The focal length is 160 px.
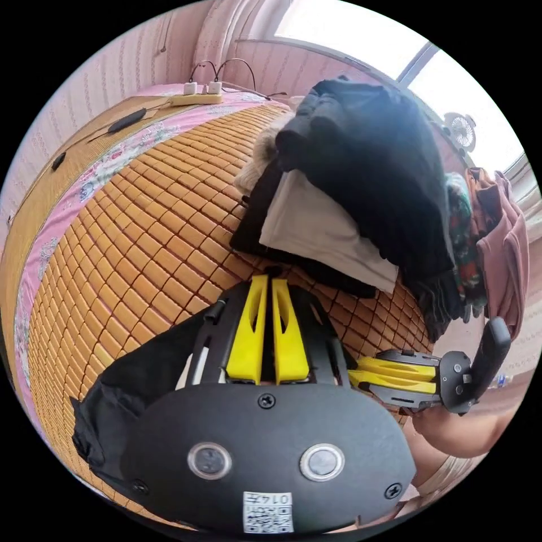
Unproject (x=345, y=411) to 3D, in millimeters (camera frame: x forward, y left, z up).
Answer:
(39, -24, -46)

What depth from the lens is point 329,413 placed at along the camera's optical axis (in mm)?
39

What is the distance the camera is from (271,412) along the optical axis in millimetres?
40

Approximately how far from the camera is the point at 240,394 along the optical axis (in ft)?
0.148

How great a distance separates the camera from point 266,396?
0.046 metres

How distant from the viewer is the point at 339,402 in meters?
0.042

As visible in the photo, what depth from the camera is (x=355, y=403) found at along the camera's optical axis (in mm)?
41

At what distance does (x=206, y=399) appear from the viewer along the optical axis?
4.3 cm

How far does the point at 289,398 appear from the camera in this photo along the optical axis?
0.146 feet

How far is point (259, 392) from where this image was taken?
4.6 centimetres

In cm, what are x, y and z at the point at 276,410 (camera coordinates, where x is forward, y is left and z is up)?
(4.1, -0.1, -4.4)

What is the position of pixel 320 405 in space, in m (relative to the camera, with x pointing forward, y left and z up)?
(0.042, -0.016, -0.043)
